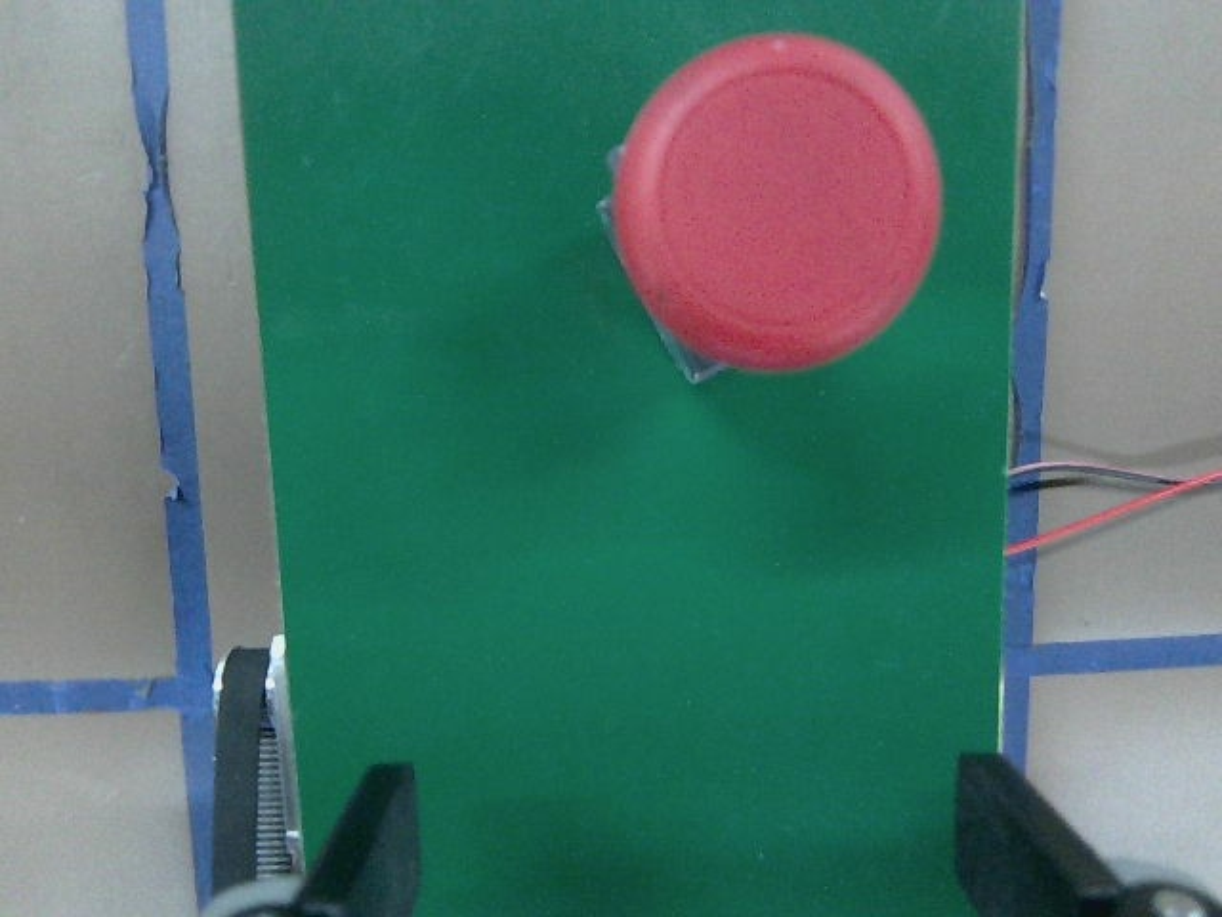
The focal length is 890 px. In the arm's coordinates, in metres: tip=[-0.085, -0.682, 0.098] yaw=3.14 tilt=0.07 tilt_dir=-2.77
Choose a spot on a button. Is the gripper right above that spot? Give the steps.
Button: pixel (779, 203)
Spot straight below the gripper: (662, 721)
Error right in the image ≈ 0.012 m
Error up in the image ≈ 0.096 m
Image right, in the arm's axes = (cos(yaw), sin(yaw)) = (cos(3.14), sin(3.14)) = (-1.000, 0.002)
Image up, in the arm's axes = (-sin(yaw), cos(yaw)) = (-0.002, -1.000)
Move = error right × image right + error up × image up = 0.012 × (-1.000, 0.002) + 0.096 × (-0.002, -1.000) = (-0.012, -0.096) m
Goal = tip + move = (-0.085, -0.682) + (-0.012, -0.096) = (-0.097, -0.778) m
Distance to move = √((-0.012)² + (-0.096)²) = 0.097 m
Lined up (within 0.02 m)? 0.097 ≥ 0.02, so no
